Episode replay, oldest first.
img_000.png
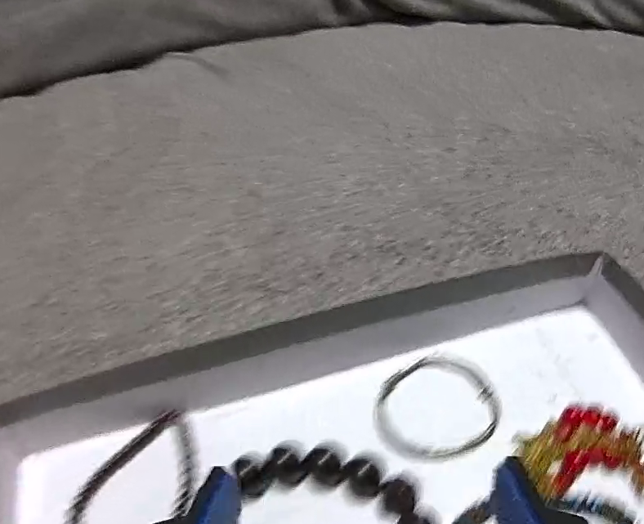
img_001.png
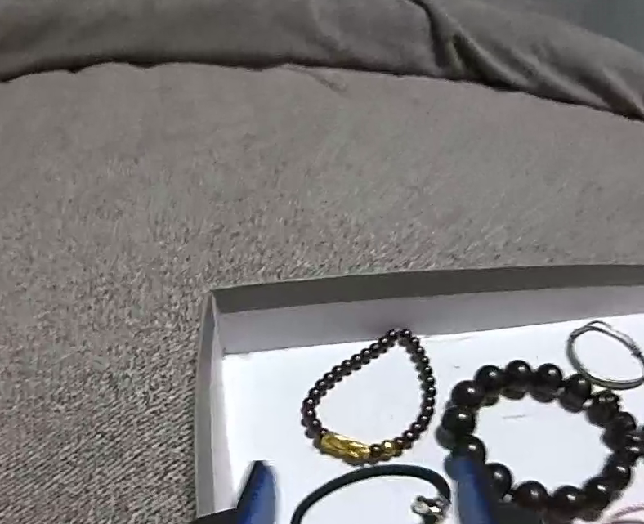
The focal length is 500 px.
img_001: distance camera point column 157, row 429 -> 180 millimetres.
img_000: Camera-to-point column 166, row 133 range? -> 393 millimetres.
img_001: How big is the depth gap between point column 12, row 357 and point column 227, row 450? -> 27 millimetres.
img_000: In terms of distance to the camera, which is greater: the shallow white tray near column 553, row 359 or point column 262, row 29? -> Point column 262, row 29.
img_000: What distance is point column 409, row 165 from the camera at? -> 327 millimetres.
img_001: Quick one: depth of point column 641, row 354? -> 227 millimetres.
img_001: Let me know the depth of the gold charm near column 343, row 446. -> 176 millimetres.
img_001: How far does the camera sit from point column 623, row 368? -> 221 millimetres.
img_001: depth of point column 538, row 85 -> 642 millimetres.
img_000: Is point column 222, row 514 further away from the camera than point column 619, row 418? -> No.
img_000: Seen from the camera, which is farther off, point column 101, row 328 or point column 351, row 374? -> Point column 101, row 328.
